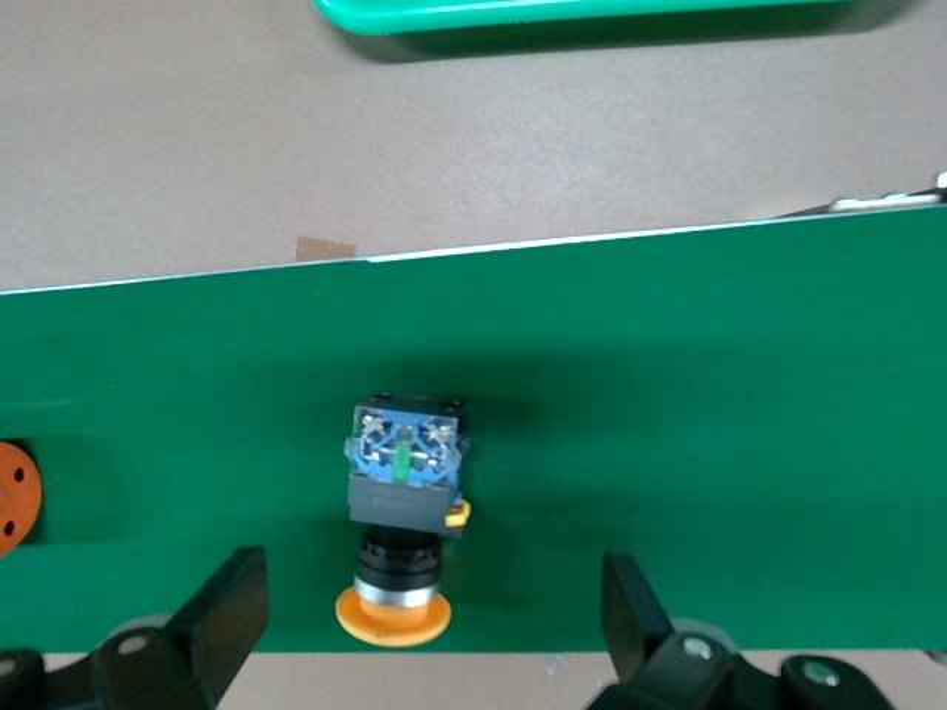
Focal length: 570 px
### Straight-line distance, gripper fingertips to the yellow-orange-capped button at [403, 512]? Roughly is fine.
0.02 meters.

